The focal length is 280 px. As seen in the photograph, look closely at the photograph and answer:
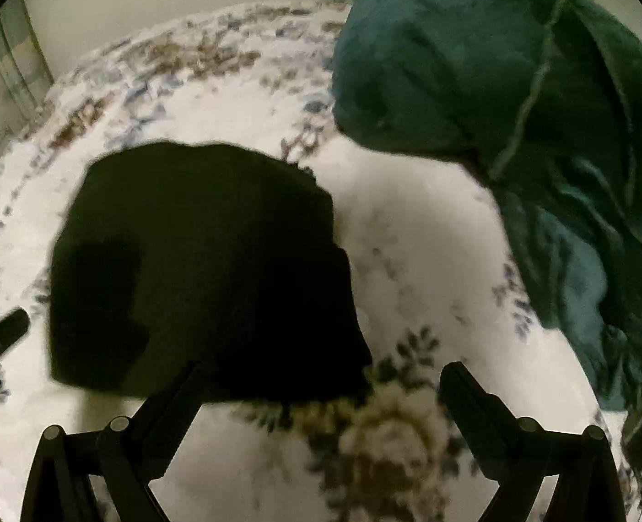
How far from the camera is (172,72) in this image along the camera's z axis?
488 millimetres

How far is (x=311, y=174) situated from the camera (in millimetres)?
353

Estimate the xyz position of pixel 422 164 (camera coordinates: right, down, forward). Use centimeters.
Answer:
(14.7, -14.4, 38.1)

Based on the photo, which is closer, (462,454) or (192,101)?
(462,454)

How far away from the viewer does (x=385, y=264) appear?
30.4 centimetres

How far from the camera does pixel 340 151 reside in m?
0.376

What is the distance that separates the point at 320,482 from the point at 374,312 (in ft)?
0.581

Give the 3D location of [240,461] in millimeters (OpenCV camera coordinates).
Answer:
(-76, 183, 205)

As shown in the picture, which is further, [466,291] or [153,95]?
[153,95]

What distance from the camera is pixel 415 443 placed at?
218 mm

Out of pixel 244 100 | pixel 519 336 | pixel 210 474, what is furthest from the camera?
pixel 244 100

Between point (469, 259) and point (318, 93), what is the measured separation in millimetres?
361

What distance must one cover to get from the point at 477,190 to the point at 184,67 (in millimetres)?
662

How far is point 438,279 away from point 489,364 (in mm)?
117

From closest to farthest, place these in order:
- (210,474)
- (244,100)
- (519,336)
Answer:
1. (210,474)
2. (519,336)
3. (244,100)

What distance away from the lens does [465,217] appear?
346 millimetres

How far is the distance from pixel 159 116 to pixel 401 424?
594 mm

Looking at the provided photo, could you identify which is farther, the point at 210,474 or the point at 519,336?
the point at 519,336

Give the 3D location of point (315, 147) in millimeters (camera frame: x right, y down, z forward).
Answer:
(-8, -161, 376)

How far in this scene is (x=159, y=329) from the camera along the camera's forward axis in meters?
0.200

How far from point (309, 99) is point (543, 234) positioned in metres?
0.412

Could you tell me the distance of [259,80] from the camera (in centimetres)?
44.9

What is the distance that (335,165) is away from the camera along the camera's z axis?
36.4cm
